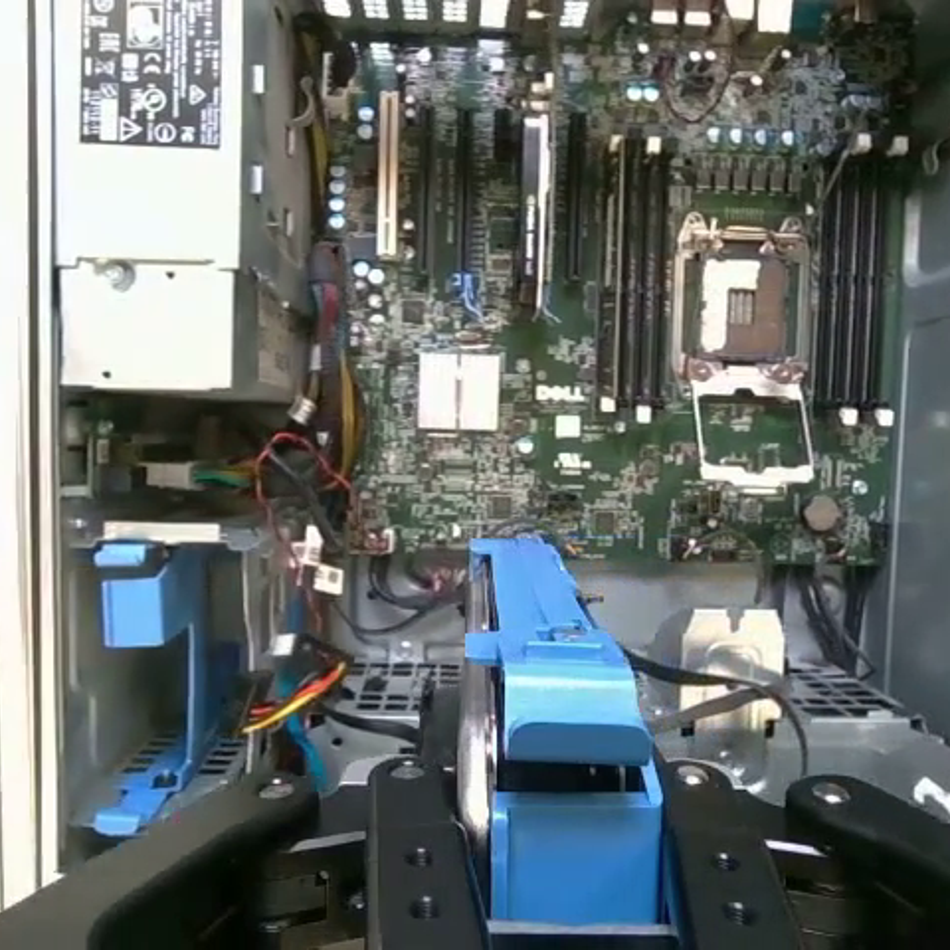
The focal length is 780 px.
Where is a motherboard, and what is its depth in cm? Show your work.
Position in the image: (620, 238)
Opposite edges: (353, 292), (893, 292)
Size in the image = 893 - 353 = 540 px
True size: about 30.4 cm
Distance from the camera = focal length * true size / size in the image = 780 * 30.4 / 540 = 43.9 cm
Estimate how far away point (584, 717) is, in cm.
9.3
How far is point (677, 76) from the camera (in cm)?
42.1
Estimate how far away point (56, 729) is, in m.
0.289
